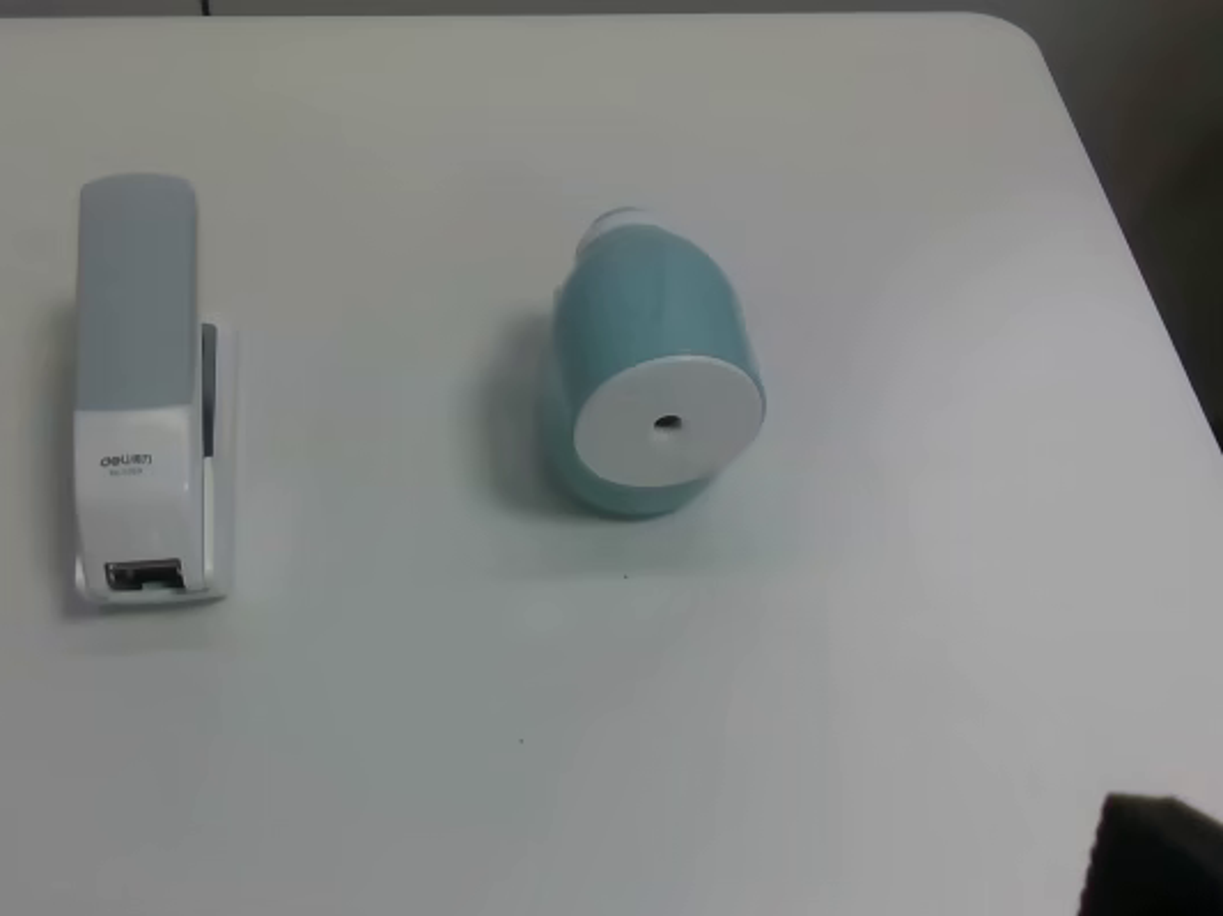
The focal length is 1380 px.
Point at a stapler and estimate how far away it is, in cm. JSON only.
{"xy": [154, 368], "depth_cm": 42.9}
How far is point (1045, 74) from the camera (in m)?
0.629
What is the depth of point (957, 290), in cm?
54.4
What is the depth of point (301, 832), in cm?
40.6
